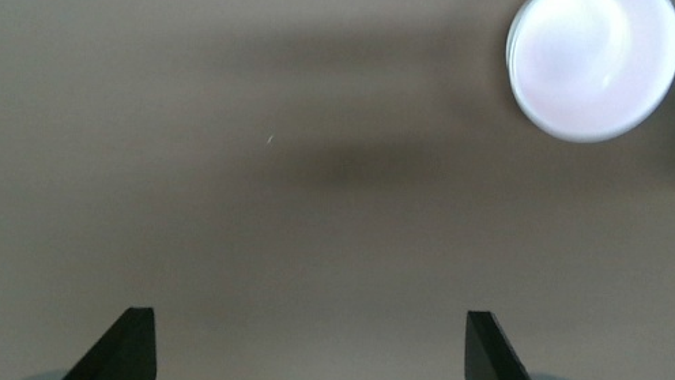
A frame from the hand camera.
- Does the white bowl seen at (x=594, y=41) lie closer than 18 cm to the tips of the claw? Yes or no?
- No.
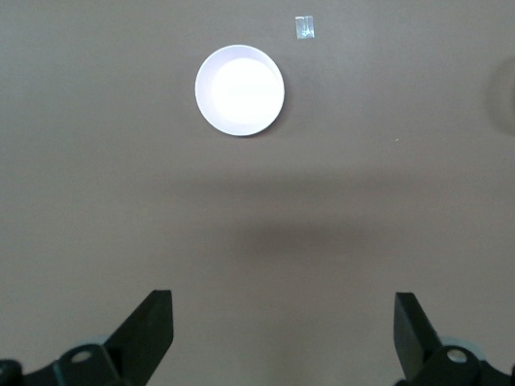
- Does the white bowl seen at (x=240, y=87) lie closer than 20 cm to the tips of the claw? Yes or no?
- No.
